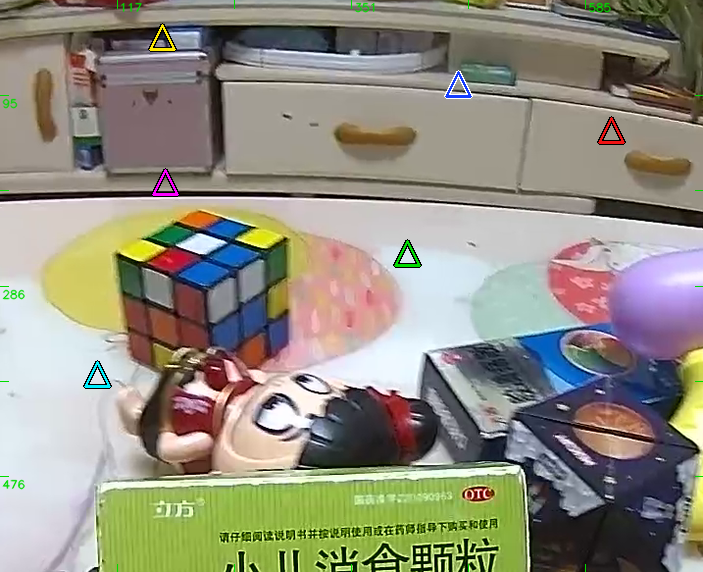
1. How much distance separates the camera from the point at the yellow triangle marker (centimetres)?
Approx. 119.2 cm.
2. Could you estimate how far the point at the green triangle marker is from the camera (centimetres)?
Approx. 36.6 cm.
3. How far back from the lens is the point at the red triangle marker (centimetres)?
Approx. 121.3 cm.
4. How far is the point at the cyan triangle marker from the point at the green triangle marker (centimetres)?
Approx. 16.5 cm.
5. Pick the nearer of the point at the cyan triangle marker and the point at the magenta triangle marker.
The point at the cyan triangle marker.
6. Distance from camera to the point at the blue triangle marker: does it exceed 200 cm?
Nope.
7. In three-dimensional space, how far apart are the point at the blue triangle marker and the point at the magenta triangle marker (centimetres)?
Approx. 53.1 cm.
